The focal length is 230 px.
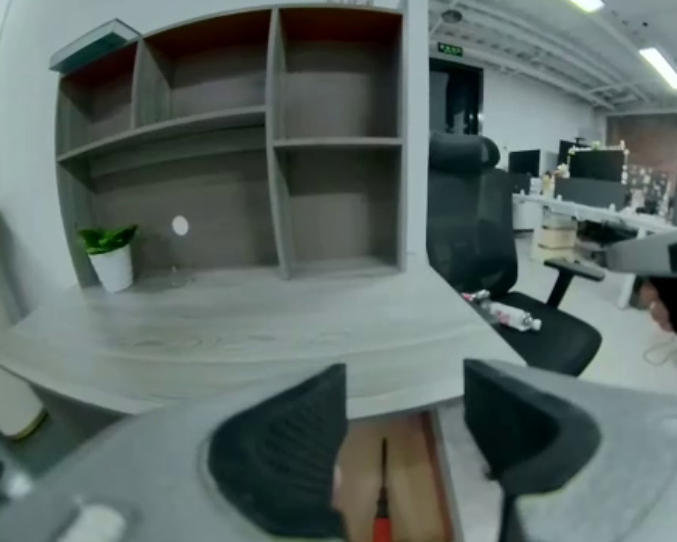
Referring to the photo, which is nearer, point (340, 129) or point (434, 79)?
point (340, 129)

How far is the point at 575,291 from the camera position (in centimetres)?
134.7

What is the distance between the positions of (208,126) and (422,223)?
0.554 metres

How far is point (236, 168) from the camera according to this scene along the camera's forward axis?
52.7cm

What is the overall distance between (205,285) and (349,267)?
32.1cm

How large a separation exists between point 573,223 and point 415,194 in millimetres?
2506

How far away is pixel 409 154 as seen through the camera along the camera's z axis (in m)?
0.510

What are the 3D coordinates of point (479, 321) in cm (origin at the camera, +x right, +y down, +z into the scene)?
(20.0, 7.8, 29.7)

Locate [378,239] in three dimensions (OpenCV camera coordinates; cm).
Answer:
(10.1, -8.1, 58.8)

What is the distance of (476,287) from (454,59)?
326.1 cm

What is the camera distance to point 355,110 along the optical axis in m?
0.469

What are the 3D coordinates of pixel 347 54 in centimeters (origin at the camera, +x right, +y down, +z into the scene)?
(-0.8, -49.3, 41.7)

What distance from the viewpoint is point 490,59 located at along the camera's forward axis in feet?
6.033

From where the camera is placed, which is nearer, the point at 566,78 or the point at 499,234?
the point at 499,234

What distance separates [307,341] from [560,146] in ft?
13.790

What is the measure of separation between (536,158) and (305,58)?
108.11 inches

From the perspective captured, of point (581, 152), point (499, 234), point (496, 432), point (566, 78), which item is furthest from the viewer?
point (566, 78)

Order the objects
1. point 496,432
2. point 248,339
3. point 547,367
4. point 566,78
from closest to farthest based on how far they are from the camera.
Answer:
1. point 496,432
2. point 248,339
3. point 547,367
4. point 566,78

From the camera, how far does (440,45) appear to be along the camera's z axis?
1619 millimetres

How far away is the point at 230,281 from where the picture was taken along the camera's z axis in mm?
521

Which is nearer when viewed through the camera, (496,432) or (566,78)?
(496,432)

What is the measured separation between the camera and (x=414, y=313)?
344 millimetres

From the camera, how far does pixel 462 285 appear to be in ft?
2.720
